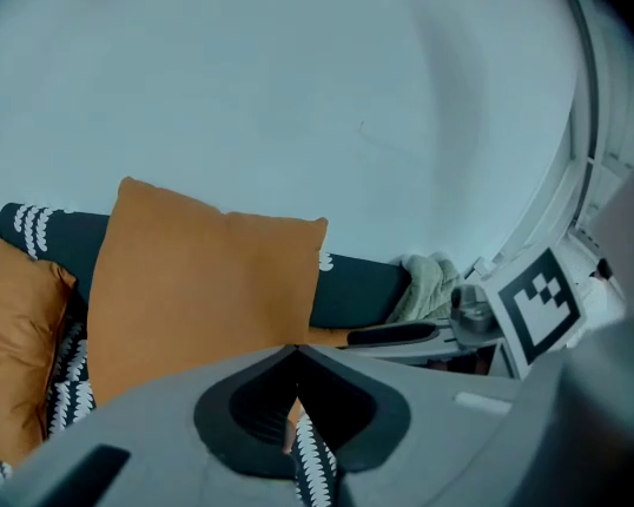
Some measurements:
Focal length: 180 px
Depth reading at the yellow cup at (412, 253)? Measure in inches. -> I don't see the yellow cup anywhere in the frame.
